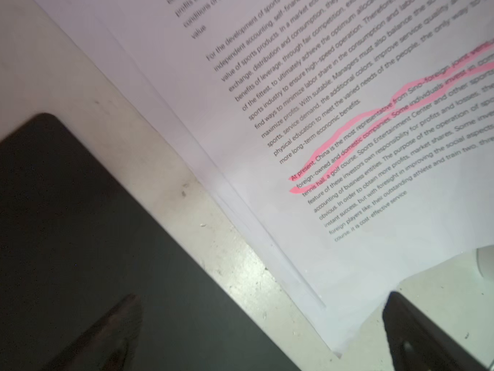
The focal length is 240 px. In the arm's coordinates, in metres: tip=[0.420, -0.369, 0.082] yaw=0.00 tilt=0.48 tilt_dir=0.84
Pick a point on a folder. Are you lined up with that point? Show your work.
Folder: pixel (41, 240)
Spot straight below the gripper: (222, 245)
Error right in the picture ≈ -0.093 m
Error up in the picture ≈ 0.015 m
Picture right, in the arm's axes = (cos(yaw), sin(yaw)) = (cos(0.00), sin(0.00)) = (1.000, 0.000)
Picture up, in the arm's axes = (-sin(yaw), cos(yaw)) = (0.000, 1.000)
Move = error right × picture right + error up × picture up = -0.093 × (1.000, 0.000) + 0.015 × (0.000, 1.000) = (-0.093, 0.015) m
Goal = tip + move = (0.420, -0.369) + (-0.093, 0.015) = (0.327, -0.354) m
Distance to move = √((-0.093)² + 0.015²) = 0.094 m
Lined up (within 0.02 m)? 0.094 ≥ 0.02, so no
